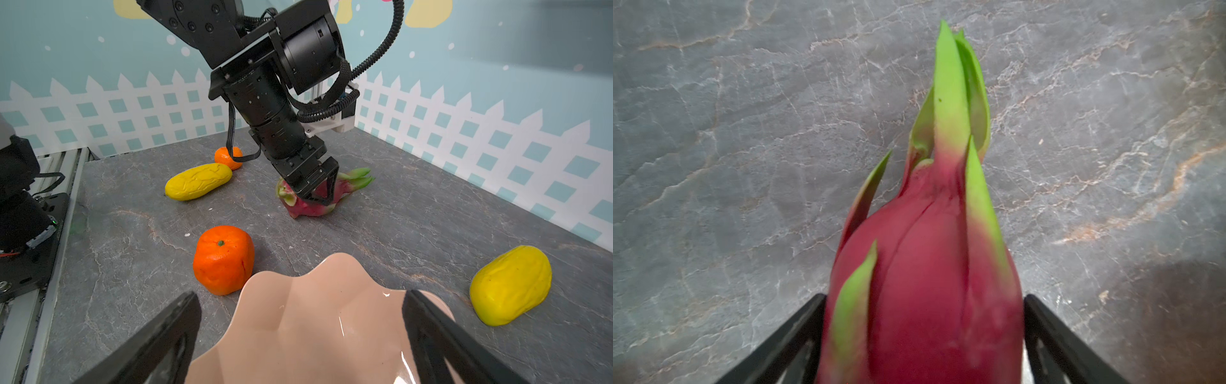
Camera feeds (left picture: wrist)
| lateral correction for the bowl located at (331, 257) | right |
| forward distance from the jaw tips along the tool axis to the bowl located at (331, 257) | 120 mm |
